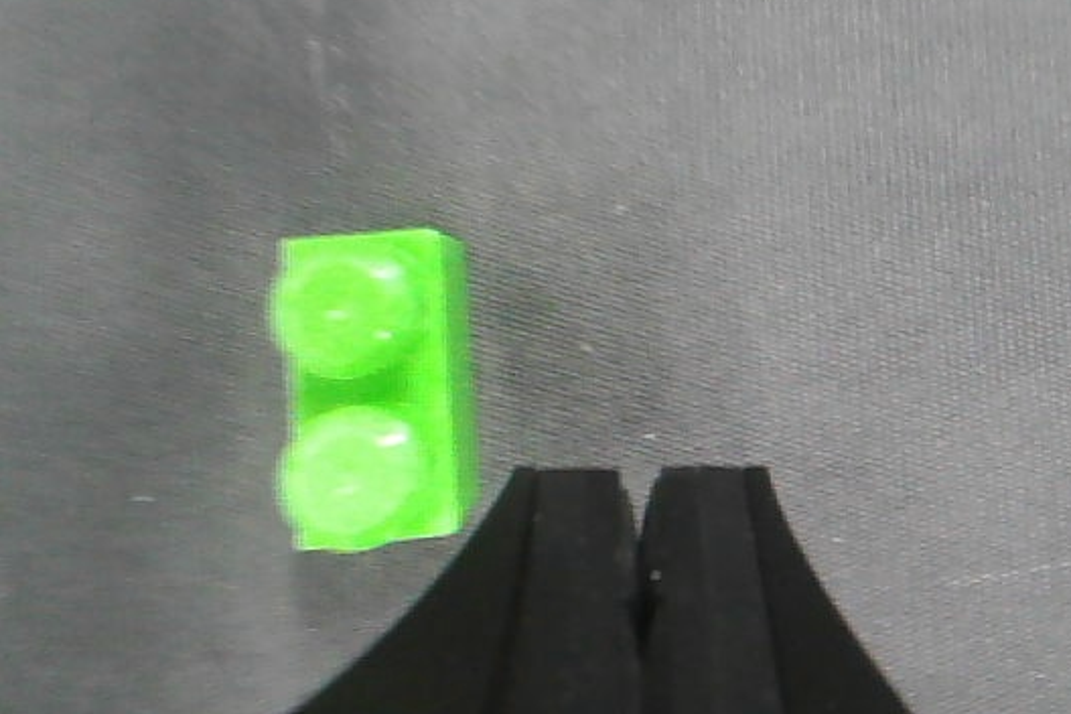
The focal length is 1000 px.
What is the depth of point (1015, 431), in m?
0.237
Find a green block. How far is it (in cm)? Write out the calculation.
Location: (368, 305)
Endpoints: (368, 233), (380, 543)
Size in the image = sqrt((380 - 368)**2 + (543 - 233)**2) = 310 px
Real size ~ 6.1 cm
Depth = focal length * real size / size in the image = 1000 * 6.1 / 310 = 19.7 cm
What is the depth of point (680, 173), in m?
0.242
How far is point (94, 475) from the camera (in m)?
0.240
